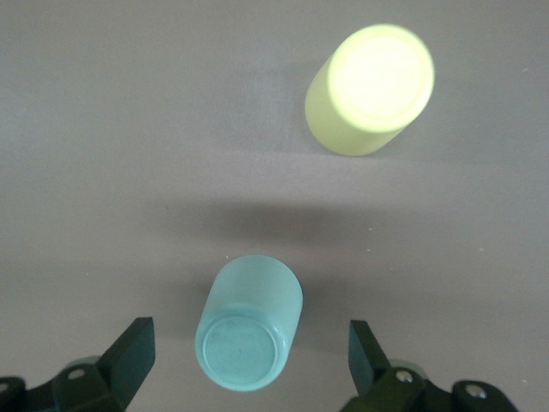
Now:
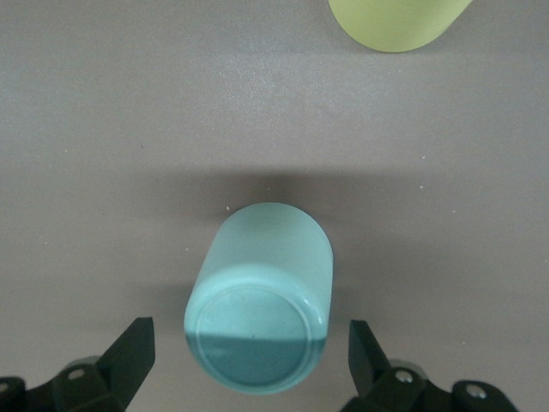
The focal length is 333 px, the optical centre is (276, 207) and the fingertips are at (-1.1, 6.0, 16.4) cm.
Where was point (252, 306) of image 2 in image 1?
[240, 331]
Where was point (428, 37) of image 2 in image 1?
[373, 148]
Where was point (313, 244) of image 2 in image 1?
[287, 289]
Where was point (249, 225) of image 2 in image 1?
[241, 272]
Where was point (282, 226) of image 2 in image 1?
[265, 275]
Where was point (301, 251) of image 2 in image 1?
[276, 294]
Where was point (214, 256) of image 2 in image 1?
[216, 291]
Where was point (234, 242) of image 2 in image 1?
[230, 284]
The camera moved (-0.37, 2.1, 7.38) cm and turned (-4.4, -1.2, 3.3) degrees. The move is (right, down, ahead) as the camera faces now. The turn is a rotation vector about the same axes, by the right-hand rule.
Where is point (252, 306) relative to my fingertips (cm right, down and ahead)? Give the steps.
Same point in image 1: (240, 331)
Lens distortion: small
Without the rotation = (240, 331) rotated by (4.4, 1.2, -3.3) degrees = (254, 304)
Shift in x = 254 - 252 = 2 px, too small to triangulate
Estimated depth: about 12.1 cm
Right of the camera = (x - centre x) * depth / focal length = (252 - 276) * 12.1 / 333 = -0.9 cm
Down from the camera = (y - centre y) * depth / focal length = (306 - 207) * 12.1 / 333 = 3.6 cm
Offset = (right, down, depth) - fingertips = (-0.9, 3.6, 12.1) - (-1.1, 6.0, 16.4) = (0.2, -2.4, -4.3) cm
Between the fingers? no
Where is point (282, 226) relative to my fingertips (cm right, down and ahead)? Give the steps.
Same point in image 1: (265, 275)
Lens distortion: small
Without the rotation = (265, 275) rotated by (4.4, 1.2, -3.3) degrees = (275, 249)
Shift in y = 249 - 226 = 23 px
Pixels from centre = 249 - 207 = 42 px
Depth = (focal length * move down - pixels from centre * move ahead) / shift = (333 * 2.1 - 42 * 7.38) / 23 = (699.3 - 309.96) / 23 = 389.34 / 23 = 16.9 cm
Right of the camera = (x - centre x) * depth / focal length = (282 - 276) * 16.9 / 333 = 0.3 cm
Down from the camera = (y - centre y) * depth / focal length = (226 - 207) * 16.9 / 333 = 1.0 cm
Offset = (right, down, depth) - fingertips = (0.3, 1.0, 16.9) - (-1.1, 6.0, 16.4) = (1.4, -5.0, 0.5) cm
Between the fingers? no
